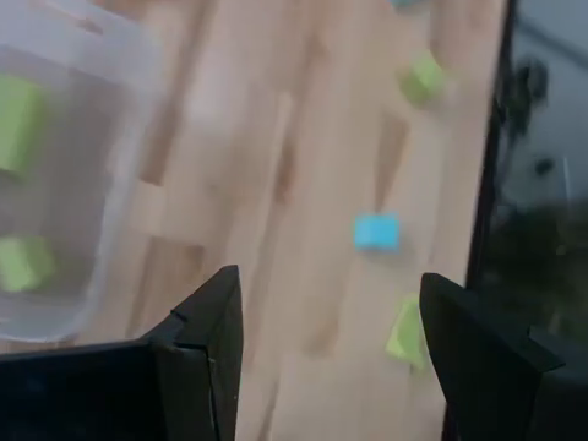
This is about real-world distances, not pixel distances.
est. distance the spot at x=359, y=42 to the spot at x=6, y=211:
0.322 metres
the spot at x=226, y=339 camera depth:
0.078 metres
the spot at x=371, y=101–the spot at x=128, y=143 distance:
0.220 metres
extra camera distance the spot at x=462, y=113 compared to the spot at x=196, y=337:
0.348 metres
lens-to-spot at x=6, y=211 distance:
0.288 metres
